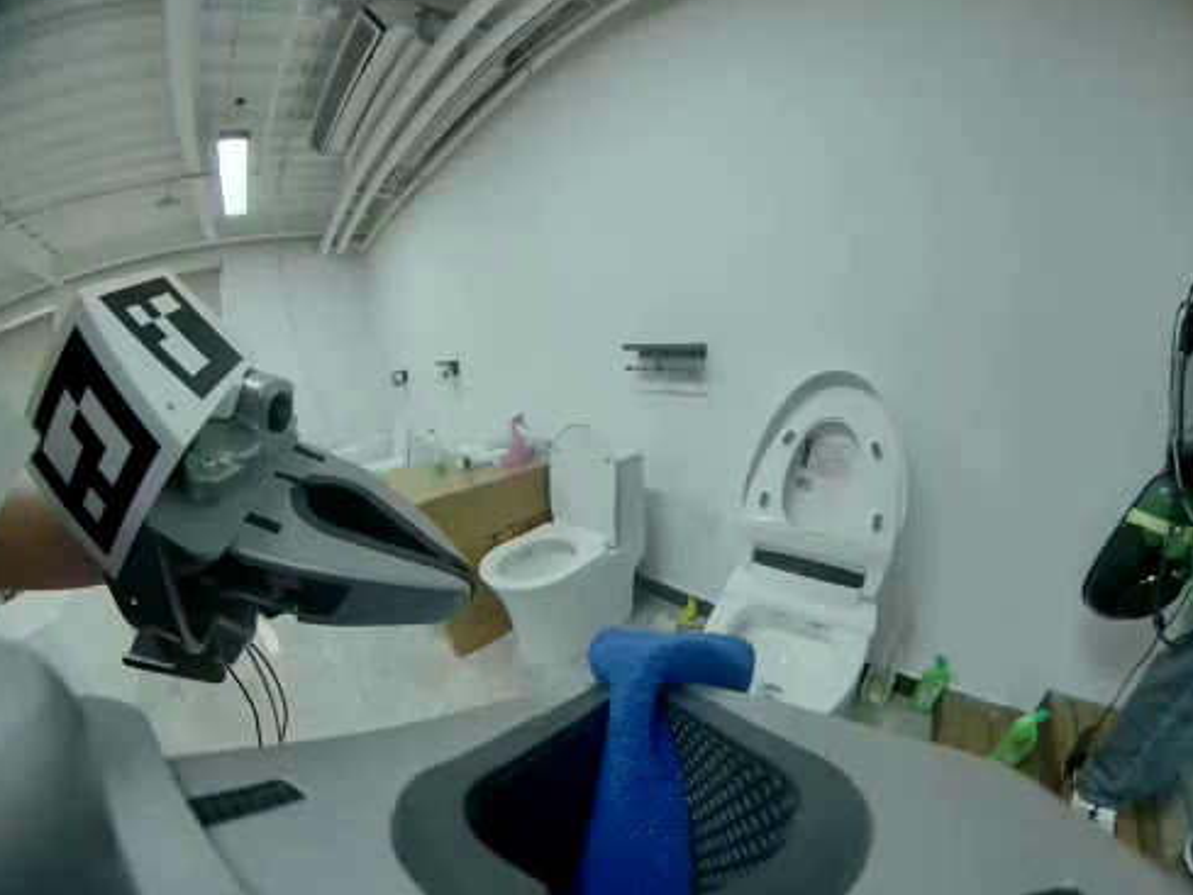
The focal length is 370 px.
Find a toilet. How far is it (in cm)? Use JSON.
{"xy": [816, 542], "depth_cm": 93.1}
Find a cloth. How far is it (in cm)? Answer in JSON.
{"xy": [645, 786], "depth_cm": 8.7}
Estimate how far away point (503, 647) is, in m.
1.385
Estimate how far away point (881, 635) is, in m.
1.074
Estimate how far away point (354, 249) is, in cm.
299.6
